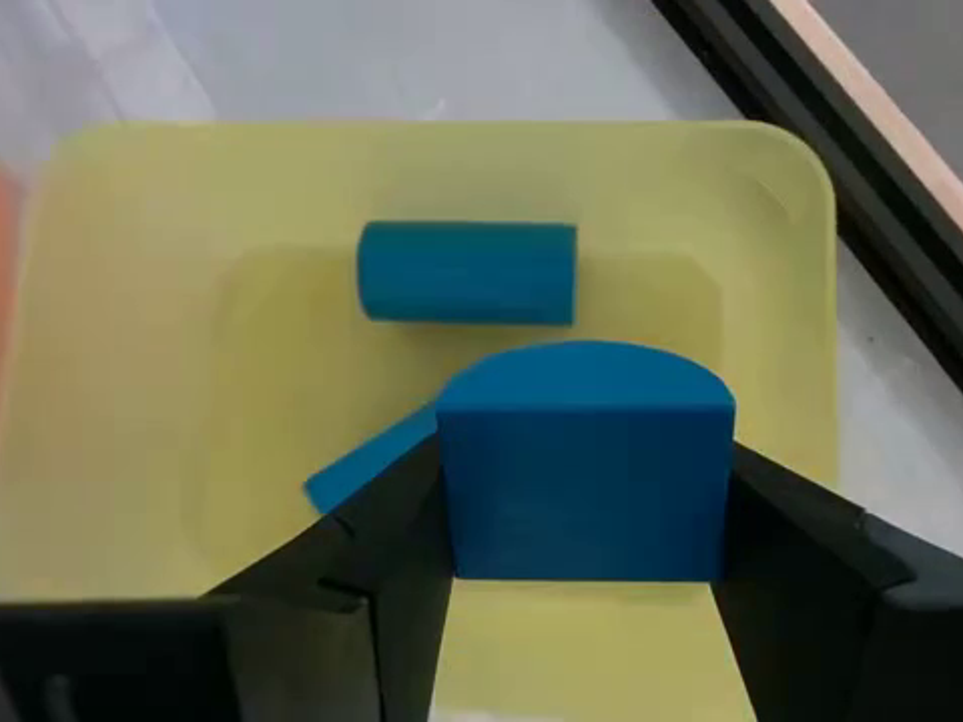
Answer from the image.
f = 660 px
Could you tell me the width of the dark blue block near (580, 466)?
39 mm.
